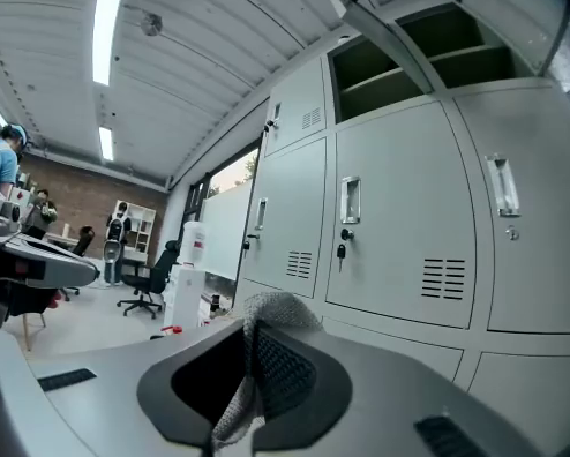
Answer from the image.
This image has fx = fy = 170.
is pixel (387, 102) behind pixel (165, 120) depth-wise
Answer yes or no.
Answer:
no
What's the distance to pixel (200, 136) from the camera position, in metres? Number only.
Answer:
2.77
Estimate how far from the lens pixel (162, 259) is. Report lengths in metres. Number only.
Answer:
2.52
In this image, which is closer: pixel (222, 216) or pixel (300, 103)?
Answer:
pixel (300, 103)
What depth does the camera see pixel (182, 135) at, in metres? Number only.
Answer:
2.66
